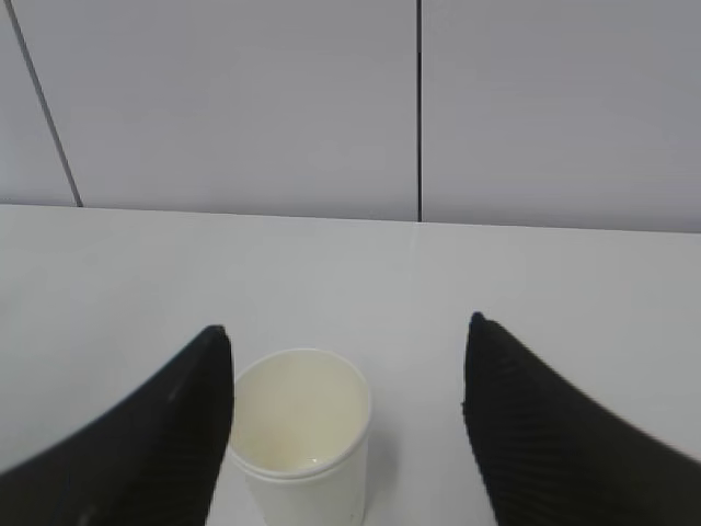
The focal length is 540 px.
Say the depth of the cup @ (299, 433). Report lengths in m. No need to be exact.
0.30 m
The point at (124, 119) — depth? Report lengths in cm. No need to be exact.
58 cm
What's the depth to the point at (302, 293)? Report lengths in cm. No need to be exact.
46 cm
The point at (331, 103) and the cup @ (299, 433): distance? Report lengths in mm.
327 mm
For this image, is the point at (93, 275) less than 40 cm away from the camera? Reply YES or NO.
NO
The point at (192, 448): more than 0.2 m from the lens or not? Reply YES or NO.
NO
